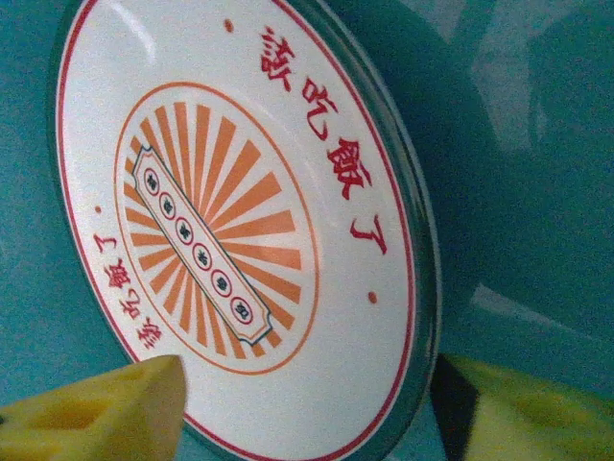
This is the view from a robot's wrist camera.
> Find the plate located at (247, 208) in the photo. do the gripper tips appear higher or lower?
lower
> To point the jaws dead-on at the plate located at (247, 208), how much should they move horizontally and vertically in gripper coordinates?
left 1.9 cm; up 2.5 cm
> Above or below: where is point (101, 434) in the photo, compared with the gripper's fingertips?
below
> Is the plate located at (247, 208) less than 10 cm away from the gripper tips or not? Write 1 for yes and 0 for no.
1
